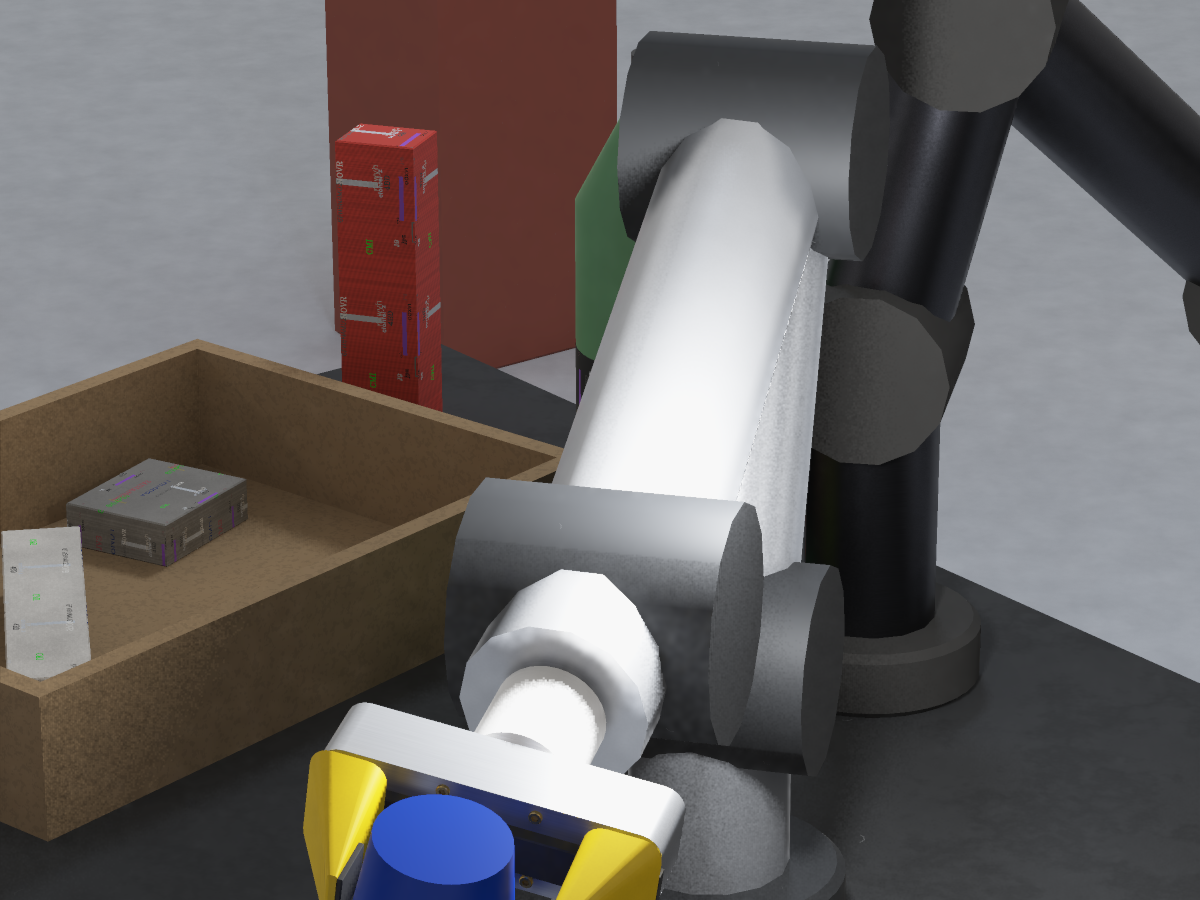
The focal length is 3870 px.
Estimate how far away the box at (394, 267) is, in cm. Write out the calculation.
True size ≈ 5.9 cm
Endpoints: (339, 269), (439, 267)
Apparent size = √((439 - 339)² + (269 - 267)²) = 100 px
Depth = focal length × true size / apparent size = 3870 × 5.9 / 100 = 228.3 cm
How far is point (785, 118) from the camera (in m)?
1.651
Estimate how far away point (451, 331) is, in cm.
458.9
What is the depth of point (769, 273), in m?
1.596
